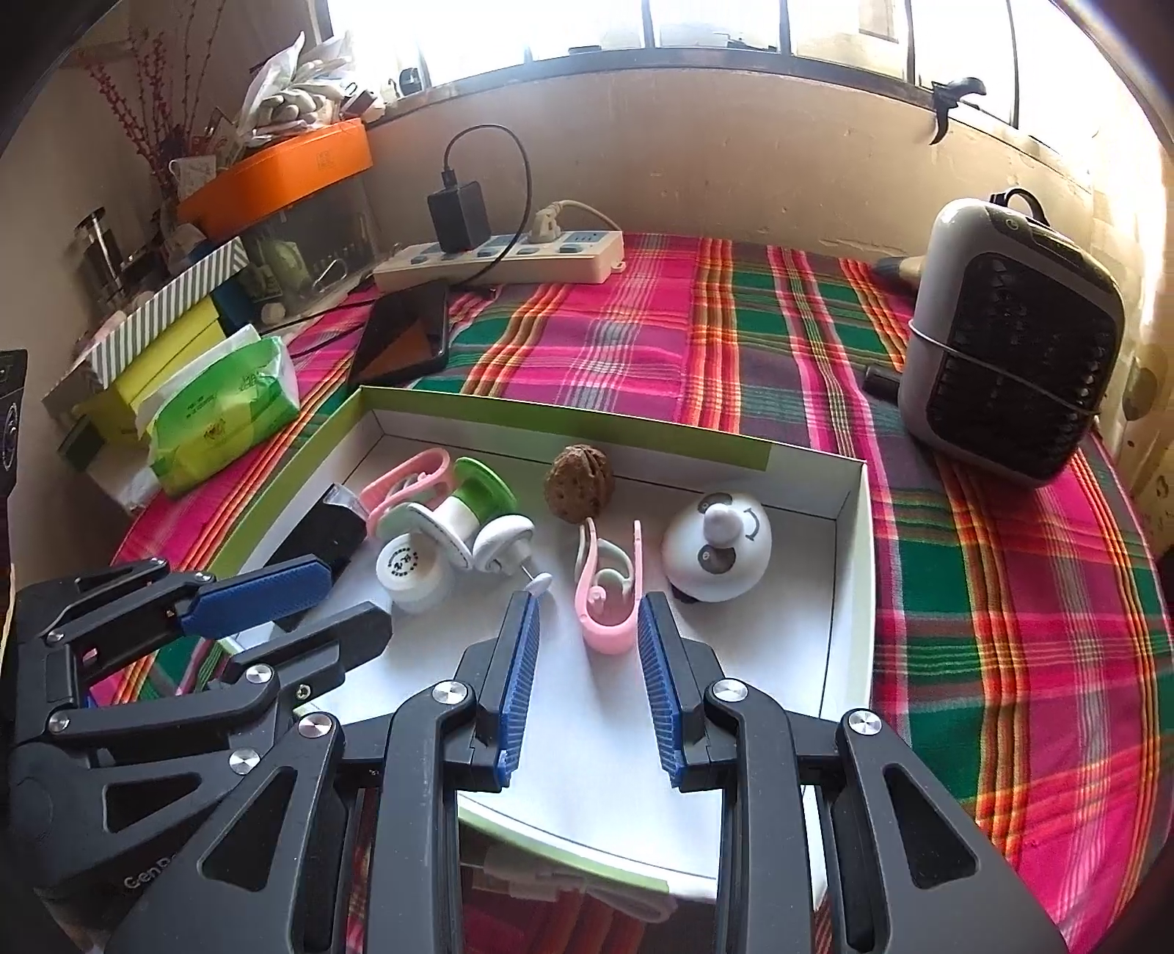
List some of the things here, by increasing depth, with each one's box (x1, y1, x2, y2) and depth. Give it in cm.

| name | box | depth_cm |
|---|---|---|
| white and green tray | [212, 388, 875, 899] | 11.6 |
| pink plastic clip | [575, 518, 643, 655] | 13.5 |
| white plastic suction hook | [472, 514, 553, 597] | 15.6 |
| white round bottle cap | [376, 534, 455, 614] | 15.6 |
| pink plastic clip | [360, 448, 455, 537] | 18.6 |
| green tissue pack | [147, 338, 299, 498] | 23.7 |
| black smartphone | [348, 281, 449, 387] | 30.2 |
| white power strip | [374, 230, 624, 293] | 32.8 |
| black power adapter | [428, 167, 491, 252] | 34.7 |

